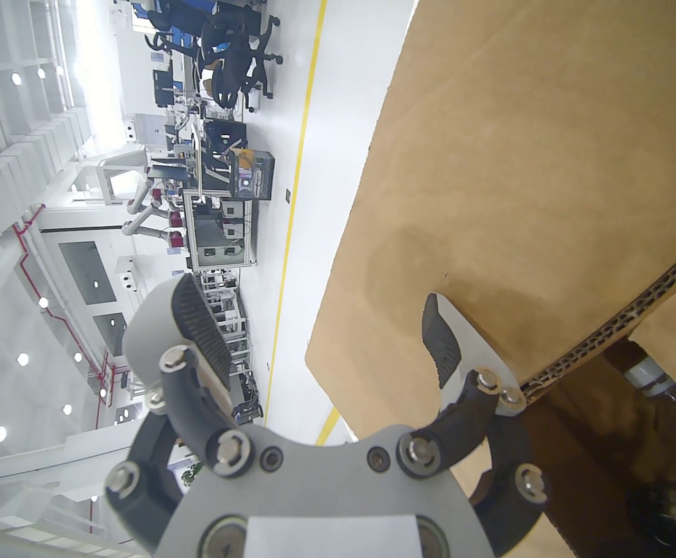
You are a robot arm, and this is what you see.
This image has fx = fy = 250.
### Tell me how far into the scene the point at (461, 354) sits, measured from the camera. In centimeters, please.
8.9 centimeters

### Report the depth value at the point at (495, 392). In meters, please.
0.078 meters

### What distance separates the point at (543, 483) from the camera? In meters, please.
0.061 meters

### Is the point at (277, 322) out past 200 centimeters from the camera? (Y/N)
Y

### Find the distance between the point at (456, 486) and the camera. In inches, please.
2.1 inches

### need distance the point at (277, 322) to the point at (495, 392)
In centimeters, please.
315.5 centimeters

